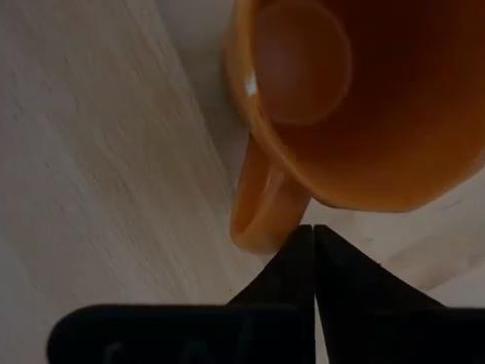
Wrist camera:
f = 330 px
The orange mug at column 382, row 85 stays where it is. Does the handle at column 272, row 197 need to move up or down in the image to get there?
up

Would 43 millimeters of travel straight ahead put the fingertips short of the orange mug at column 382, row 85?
Yes.

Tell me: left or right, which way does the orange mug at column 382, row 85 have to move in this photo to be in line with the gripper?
left

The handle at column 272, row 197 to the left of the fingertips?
Yes.

